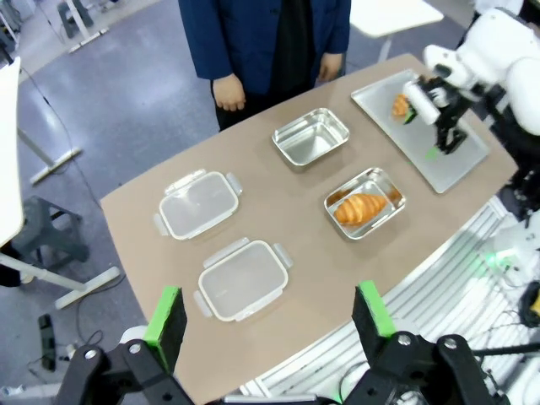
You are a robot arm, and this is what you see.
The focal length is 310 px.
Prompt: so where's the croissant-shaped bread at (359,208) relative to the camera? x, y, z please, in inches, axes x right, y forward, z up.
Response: (8.3, 27.6, -0.2)

